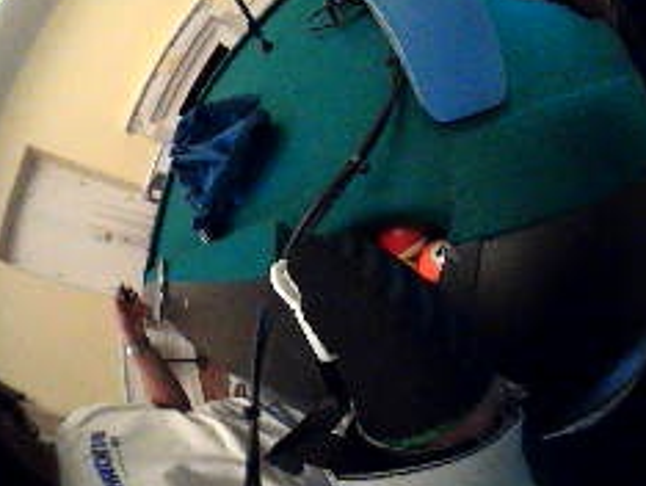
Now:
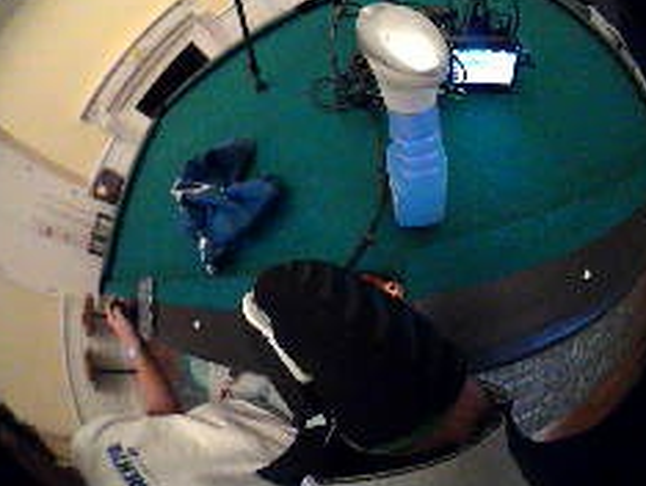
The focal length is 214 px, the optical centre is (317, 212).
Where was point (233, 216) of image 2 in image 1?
[219, 168]
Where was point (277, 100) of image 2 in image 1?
[279, 52]
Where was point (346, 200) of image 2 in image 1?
[345, 114]
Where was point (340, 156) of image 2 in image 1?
[339, 69]
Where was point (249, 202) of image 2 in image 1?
[232, 147]
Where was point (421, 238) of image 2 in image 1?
[467, 137]
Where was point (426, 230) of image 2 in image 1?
[475, 122]
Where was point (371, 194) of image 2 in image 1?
[378, 96]
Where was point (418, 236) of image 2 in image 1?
[461, 133]
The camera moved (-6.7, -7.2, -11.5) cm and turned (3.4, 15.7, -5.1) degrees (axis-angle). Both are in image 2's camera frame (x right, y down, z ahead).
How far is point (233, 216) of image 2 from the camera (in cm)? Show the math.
Match in image 1: (219, 168)
Lens distortion: too large to triangulate
Depth: about 37.4 cm
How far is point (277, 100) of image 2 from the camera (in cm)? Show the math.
Match in image 1: (279, 52)
Lens distortion: too large to triangulate
Depth: about 54.8 cm
